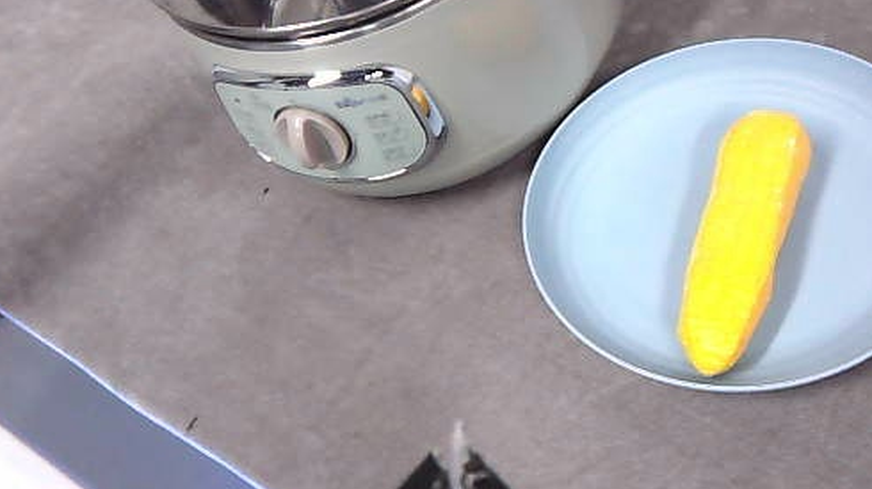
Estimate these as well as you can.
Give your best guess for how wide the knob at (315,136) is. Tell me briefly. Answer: The width of the knob at (315,136) is 1.5 inches.
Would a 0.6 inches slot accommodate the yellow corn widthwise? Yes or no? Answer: no
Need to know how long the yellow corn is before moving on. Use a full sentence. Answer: The maximum extent of the yellow corn is roughly 5.1 inches.
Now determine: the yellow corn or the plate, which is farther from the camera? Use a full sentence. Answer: Measured from the camera, the farther of the yellow corn and the plate is the plate.
